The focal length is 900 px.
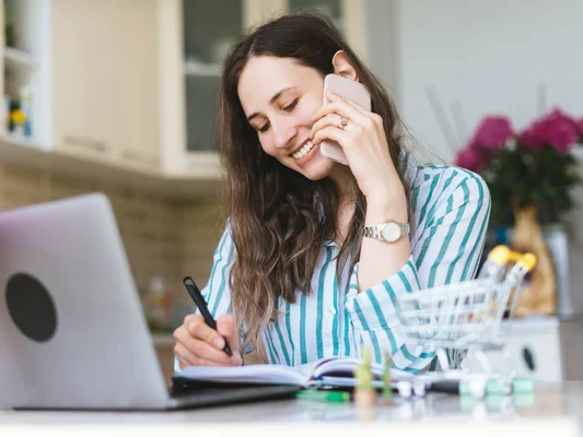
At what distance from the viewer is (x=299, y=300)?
4.70 ft

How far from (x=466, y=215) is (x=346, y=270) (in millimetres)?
210

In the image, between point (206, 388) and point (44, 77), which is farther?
point (44, 77)

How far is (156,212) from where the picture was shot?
3.89m

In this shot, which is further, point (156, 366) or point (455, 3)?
point (455, 3)

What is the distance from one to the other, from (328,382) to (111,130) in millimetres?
2328

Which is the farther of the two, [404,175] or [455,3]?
[455,3]

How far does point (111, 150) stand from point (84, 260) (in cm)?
244

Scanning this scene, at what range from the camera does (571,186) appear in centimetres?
299

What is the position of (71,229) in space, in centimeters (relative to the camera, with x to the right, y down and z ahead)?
(-18, 1, 73)

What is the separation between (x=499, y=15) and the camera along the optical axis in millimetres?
3446

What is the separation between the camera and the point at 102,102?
310 centimetres

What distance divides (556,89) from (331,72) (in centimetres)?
197

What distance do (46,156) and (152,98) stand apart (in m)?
0.58

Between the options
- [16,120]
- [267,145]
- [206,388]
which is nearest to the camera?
[206,388]

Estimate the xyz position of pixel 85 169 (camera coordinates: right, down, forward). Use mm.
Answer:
(-743, -176, 3238)

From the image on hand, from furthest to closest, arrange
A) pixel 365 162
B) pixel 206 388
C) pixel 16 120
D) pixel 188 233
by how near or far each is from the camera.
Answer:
pixel 188 233 → pixel 16 120 → pixel 365 162 → pixel 206 388

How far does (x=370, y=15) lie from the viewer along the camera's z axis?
3514 mm

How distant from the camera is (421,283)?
1.28 m

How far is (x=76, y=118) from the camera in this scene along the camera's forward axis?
9.59 ft

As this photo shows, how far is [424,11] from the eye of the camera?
3600mm

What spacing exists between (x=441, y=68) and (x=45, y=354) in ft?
9.58

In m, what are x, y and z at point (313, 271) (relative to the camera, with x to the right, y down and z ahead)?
(0.04, 0.09, 1.45)
